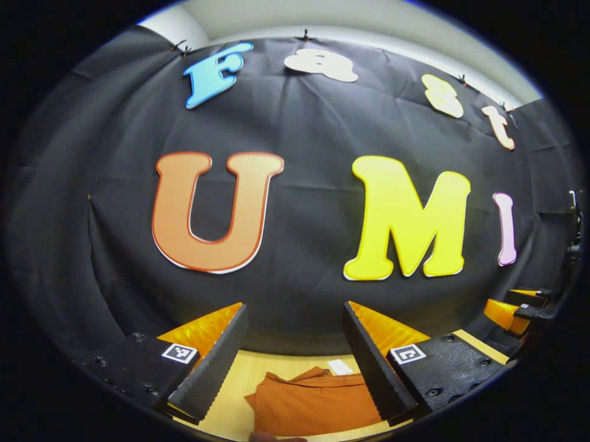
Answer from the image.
What depth would a depth sensor at the camera report for the spot at <298, 236> in m?
Answer: about 0.426 m
Give the depth of the spot at <401, 232> relative to the camera. Report lengths in m.
Answer: about 0.417 m
How far do you reckon the spot at <346, 187> is from the spot at <342, 229> in m?
Answer: about 0.107 m
Quick sanity check: the spot at <346, 187> more than 0.7 m out from the camera?
Answer: no
What depth would a depth sensor at the camera report for the spot at <162, 325> in m?
Answer: about 0.451 m
Find the depth of the spot at <372, 212>. Report lengths in m.
Answer: about 0.419 m
